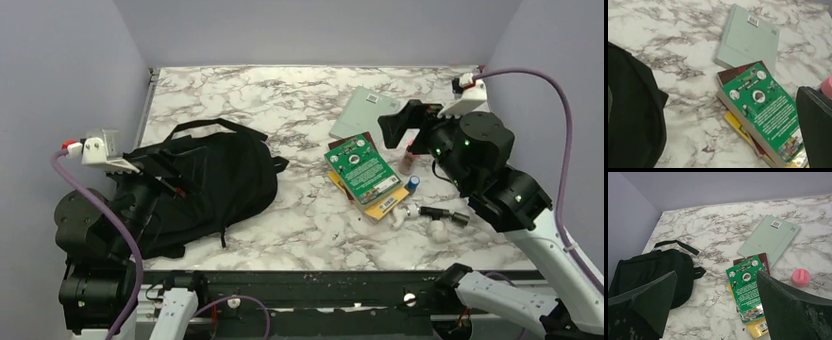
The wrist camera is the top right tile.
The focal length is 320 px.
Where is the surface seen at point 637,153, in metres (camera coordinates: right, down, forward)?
(-0.117, 0.099, 0.460)

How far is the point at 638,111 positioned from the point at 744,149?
0.246 m

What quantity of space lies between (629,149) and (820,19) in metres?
0.818

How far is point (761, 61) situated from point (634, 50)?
0.295m

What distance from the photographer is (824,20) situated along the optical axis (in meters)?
1.067

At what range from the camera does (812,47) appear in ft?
3.121

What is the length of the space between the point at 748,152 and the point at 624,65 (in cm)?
30.0

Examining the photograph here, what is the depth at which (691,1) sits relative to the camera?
80.6 centimetres

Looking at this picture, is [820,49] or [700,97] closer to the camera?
[700,97]

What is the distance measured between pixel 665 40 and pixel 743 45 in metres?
0.197

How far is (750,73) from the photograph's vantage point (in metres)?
0.704

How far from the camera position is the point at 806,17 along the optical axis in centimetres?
102.7

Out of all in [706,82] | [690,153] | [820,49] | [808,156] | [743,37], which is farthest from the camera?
[820,49]

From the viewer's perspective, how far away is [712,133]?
633 millimetres

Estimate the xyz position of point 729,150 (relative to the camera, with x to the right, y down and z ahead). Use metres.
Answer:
(0.019, 0.128, 0.631)

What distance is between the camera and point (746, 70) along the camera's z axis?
705 mm

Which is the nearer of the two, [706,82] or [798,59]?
[706,82]

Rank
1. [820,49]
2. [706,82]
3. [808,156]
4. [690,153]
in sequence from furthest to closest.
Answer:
[820,49]
[706,82]
[690,153]
[808,156]

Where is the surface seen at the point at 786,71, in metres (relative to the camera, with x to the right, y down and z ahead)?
(0.174, -0.034, 0.833)

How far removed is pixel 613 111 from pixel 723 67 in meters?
0.303

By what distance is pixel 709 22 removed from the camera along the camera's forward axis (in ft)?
2.605

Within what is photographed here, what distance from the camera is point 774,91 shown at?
70.2cm
